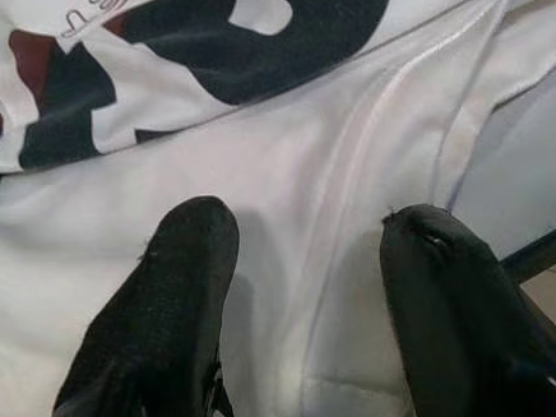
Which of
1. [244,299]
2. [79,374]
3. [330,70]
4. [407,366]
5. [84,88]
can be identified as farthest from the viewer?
[84,88]

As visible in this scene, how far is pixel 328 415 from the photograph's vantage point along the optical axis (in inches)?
3.90

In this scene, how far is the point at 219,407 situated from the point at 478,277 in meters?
0.060

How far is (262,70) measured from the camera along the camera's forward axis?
0.476 ft

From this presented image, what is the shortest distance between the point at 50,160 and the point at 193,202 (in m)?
0.076

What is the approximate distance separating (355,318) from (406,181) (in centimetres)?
3.3

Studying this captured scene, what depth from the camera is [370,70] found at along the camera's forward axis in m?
0.135

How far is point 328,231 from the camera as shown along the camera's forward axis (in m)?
0.115

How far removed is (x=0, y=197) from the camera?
0.158 meters

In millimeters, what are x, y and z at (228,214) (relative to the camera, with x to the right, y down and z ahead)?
(-10, 1, 106)

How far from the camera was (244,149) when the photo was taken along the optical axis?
0.138m

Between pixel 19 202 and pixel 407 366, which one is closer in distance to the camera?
pixel 407 366

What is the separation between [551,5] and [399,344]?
93mm

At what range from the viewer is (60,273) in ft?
0.433

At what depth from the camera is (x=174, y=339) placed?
0.064 metres

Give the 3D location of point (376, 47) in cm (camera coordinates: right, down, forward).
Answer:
(2.6, -4.3, 13.7)

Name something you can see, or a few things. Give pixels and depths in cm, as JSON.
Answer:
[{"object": "white hem", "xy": [348, 390], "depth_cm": 10.0}]

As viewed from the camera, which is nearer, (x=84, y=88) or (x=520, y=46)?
(x=520, y=46)
